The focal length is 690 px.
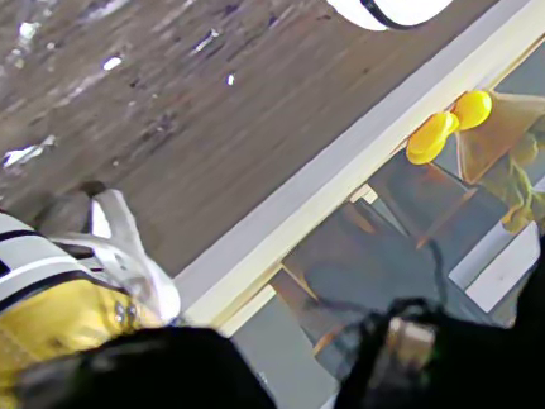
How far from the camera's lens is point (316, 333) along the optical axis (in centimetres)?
53.0

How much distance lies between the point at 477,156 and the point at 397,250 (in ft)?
0.343

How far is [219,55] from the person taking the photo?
27.9 centimetres

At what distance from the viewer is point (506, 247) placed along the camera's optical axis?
53.3 cm

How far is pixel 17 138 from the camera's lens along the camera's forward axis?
0.751 feet

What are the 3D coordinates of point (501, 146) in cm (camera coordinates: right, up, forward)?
(19.1, 4.9, 55.5)

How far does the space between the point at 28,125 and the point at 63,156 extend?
35 mm

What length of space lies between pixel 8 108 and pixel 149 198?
0.149 m

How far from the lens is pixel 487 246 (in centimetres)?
53.5

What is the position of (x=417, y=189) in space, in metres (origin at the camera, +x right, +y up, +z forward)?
(0.118, 0.012, 0.550)

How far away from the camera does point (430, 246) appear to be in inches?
21.19

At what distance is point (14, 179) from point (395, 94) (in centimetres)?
35.0

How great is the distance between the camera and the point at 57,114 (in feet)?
0.767

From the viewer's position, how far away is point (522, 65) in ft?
1.881

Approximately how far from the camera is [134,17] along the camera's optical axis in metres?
0.215

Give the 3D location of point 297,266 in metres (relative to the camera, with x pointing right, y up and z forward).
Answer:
(0.022, -0.048, 0.543)

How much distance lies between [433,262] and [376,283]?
1.89 inches
